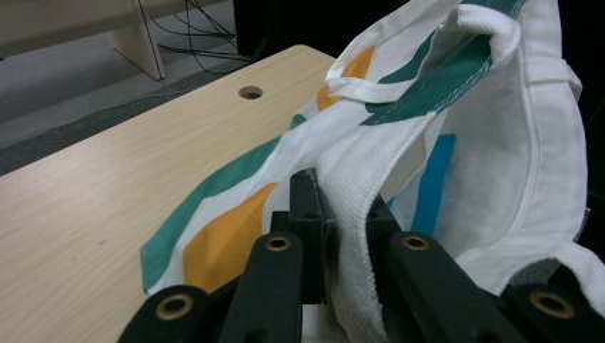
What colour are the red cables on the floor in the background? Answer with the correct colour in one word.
Black
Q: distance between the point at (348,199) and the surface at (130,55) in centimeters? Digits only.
222.1
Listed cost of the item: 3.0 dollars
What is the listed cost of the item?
The listed cost of the item is 3.0 dollars.
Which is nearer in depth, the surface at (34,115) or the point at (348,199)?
point at (348,199)
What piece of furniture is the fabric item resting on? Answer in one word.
Table
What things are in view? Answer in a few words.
Gripper, patterned fabric item, wooden tabletop, cables, carpet
